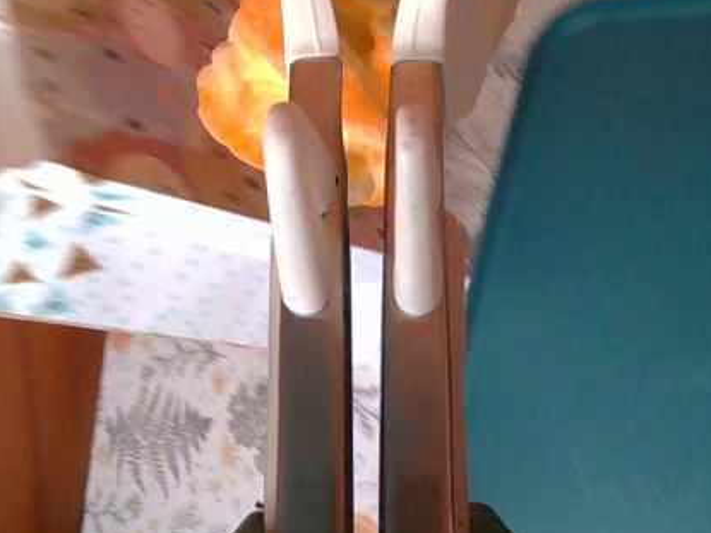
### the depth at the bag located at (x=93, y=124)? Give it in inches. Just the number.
9.1

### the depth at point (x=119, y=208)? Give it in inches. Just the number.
10.1

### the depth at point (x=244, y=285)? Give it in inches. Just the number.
13.7

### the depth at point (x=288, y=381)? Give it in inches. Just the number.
3.1

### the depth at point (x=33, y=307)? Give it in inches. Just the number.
11.0

